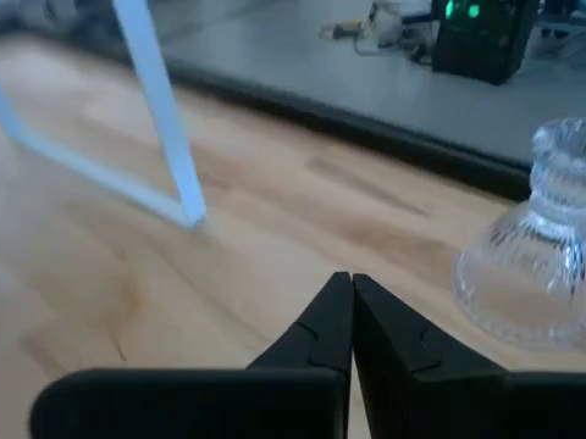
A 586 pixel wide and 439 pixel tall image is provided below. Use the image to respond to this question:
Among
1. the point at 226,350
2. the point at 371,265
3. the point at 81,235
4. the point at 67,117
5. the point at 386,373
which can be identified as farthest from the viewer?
the point at 67,117

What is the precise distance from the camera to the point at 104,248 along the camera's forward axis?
0.247 m

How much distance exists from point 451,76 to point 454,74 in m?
0.039

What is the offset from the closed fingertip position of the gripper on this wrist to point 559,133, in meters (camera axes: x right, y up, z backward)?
(0.091, 0.054, -0.044)

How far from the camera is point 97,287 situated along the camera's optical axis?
0.224m

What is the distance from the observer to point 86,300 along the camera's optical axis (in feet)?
0.715

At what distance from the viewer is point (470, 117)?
69.50 inches

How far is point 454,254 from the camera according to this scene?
0.224 m

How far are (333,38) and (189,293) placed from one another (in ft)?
8.994

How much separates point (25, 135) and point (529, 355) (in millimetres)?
407

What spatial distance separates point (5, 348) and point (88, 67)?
39.2 centimetres

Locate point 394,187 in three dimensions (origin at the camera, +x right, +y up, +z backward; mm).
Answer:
(72, 23, -275)

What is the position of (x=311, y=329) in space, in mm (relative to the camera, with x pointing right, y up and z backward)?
(3, -19, -69)

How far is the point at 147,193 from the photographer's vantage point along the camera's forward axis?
0.285 meters

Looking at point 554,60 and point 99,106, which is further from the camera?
point 554,60

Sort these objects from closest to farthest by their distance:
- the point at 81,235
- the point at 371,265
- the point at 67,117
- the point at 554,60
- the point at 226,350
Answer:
the point at 226,350, the point at 371,265, the point at 81,235, the point at 67,117, the point at 554,60

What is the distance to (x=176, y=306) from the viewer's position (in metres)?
0.210

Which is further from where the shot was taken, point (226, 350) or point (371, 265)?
point (371, 265)

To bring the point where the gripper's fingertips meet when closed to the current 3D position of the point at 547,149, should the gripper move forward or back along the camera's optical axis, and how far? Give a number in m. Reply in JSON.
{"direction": "forward", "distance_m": 0.039}

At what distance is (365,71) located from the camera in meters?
2.261

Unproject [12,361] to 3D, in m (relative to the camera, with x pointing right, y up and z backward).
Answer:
(-0.133, -0.068, -0.193)

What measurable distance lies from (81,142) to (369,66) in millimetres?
2222

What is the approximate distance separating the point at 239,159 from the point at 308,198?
7.4 cm

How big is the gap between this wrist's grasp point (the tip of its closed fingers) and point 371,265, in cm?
11.8

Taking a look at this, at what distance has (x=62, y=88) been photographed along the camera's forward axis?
443 millimetres

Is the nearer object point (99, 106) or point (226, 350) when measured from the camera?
point (226, 350)

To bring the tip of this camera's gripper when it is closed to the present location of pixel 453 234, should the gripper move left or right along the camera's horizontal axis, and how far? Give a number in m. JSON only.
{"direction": "right", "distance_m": 0.082}
